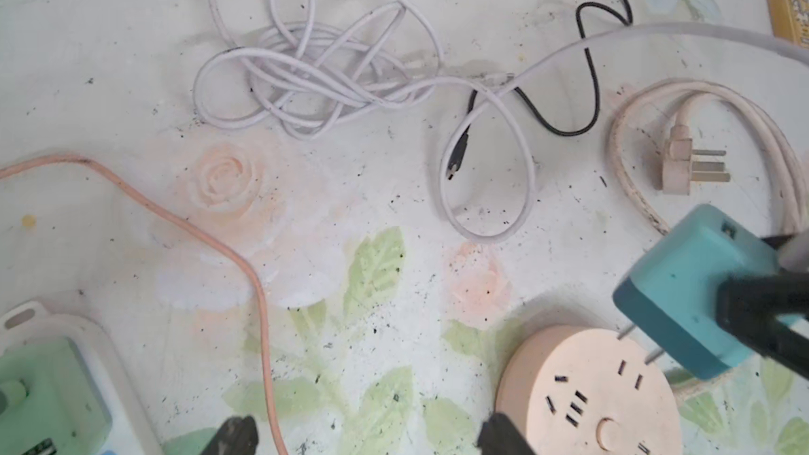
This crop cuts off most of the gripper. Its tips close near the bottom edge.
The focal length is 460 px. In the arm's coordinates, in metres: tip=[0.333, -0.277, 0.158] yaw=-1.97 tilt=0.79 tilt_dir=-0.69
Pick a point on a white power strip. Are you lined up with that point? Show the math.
White power strip: pixel (28, 324)
Going straight down, the gripper lands at: (282, 379)
Gap right in the picture ~ -0.108 m
Gap up in the picture ~ 0.025 m
Picture right, in the arm's axes = (cos(yaw), sin(yaw)) = (cos(-1.97), sin(-1.97)) = (-0.389, -0.921)
Picture up, in the arm's axes = (-sin(yaw), cos(yaw)) = (0.921, -0.389)
Move = gap right * picture right + gap up * picture up = -0.108 * (-0.389, -0.921) + 0.025 * (0.921, -0.389) = (0.065, 0.090) m
Target = tip + move = (0.333, -0.277) + (0.065, 0.090) = (0.398, -0.187) m
Length of the move = sqrt(0.065**2 + 0.090**2) = 0.111 m
Lined up (within 0.02 m)? 0.111 >= 0.02, so no
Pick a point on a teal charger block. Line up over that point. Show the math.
Teal charger block: pixel (708, 251)
Going straight down, the gripper lands at: (282, 379)
Gap right in the picture ~ 0.125 m
Gap up in the picture ~ 0.044 m
Picture right, in the arm's axes = (cos(yaw), sin(yaw)) = (cos(-1.97), sin(-1.97)) = (-0.389, -0.921)
Picture up, in the arm's axes = (-sin(yaw), cos(yaw)) = (0.921, -0.389)
Move = gap right * picture right + gap up * picture up = 0.125 * (-0.389, -0.921) + 0.044 * (0.921, -0.389) = (-0.008, -0.132) m
Target = tip + move = (0.333, -0.277) + (-0.008, -0.132) = (0.325, -0.409) m
Length of the move = sqrt((-0.008)**2 + (-0.132)**2) = 0.132 m
Lined up to begin with (within 0.02 m)? 0.132 >= 0.02, so no
